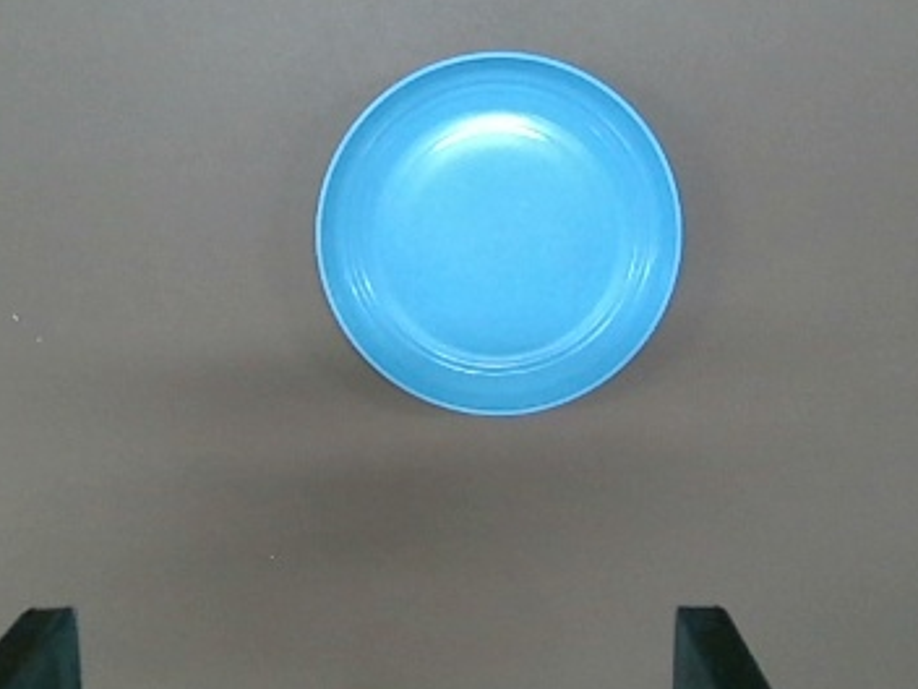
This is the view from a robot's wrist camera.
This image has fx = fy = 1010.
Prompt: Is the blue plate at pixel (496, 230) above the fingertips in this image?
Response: yes

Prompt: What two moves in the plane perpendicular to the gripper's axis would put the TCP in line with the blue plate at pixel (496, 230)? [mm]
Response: right 39; up 37

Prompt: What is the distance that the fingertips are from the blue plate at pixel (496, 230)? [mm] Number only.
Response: 409

